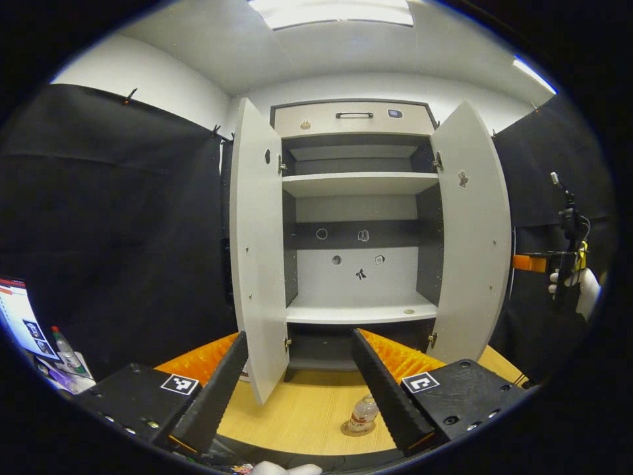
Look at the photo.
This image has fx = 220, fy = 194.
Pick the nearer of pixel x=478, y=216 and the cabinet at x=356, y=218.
pixel x=478, y=216
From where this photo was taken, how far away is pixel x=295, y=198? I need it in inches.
31.4
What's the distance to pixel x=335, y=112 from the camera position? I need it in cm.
52.1
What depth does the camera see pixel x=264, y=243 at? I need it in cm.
41.6
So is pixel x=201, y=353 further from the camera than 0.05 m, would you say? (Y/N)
Y
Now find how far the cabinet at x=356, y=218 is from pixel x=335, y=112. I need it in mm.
431
